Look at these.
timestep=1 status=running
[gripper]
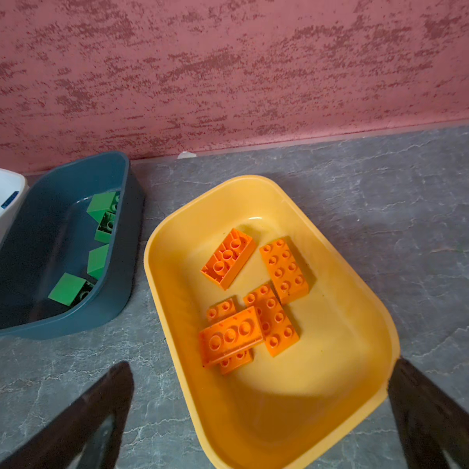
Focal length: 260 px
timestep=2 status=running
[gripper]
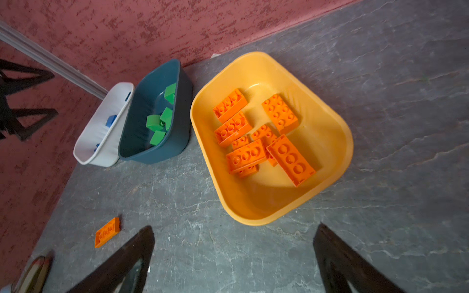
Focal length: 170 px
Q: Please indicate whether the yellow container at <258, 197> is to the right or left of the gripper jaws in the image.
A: right
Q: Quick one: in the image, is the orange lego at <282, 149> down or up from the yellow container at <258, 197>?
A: up
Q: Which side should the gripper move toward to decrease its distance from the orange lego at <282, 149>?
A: right
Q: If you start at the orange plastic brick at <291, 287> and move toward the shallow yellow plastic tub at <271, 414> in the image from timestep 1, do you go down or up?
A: down
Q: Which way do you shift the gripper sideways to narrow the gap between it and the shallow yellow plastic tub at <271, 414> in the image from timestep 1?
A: right
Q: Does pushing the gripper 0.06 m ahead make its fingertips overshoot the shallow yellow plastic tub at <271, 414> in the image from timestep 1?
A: no
